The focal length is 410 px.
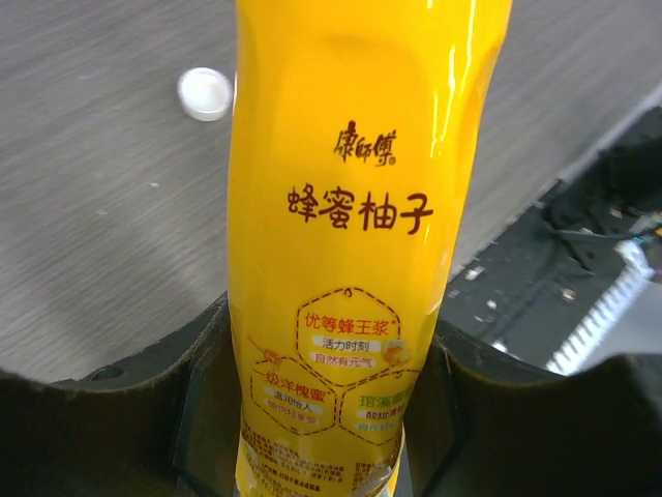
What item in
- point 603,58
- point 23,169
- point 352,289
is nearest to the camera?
point 352,289

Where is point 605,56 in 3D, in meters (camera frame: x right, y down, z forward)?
(0.273, -0.194, 0.400)

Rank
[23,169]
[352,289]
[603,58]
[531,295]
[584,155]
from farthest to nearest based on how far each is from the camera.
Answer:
[603,58], [584,155], [531,295], [23,169], [352,289]

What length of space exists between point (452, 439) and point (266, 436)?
1.88 inches

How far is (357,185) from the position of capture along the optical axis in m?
0.074

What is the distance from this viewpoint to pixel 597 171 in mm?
362

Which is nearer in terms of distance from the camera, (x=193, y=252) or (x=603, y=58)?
(x=193, y=252)

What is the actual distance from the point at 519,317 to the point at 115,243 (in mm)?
295

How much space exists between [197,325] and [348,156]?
58mm

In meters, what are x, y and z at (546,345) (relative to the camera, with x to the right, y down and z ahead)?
(0.173, 0.076, 0.324)

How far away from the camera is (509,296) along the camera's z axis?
32.1 cm

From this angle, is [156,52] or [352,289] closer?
[352,289]

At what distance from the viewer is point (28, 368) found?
0.712 feet

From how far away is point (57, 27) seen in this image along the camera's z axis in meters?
0.246

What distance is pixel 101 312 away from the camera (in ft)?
0.760

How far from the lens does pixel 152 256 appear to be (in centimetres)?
24.5

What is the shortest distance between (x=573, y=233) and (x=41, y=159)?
0.389 m

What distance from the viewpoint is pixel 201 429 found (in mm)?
80

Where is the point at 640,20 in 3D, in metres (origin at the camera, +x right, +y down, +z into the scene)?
(0.326, -0.243, 0.425)

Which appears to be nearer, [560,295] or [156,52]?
[156,52]

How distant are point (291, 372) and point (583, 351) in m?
0.336

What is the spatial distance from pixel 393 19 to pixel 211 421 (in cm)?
8.5

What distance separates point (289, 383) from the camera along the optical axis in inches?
3.54
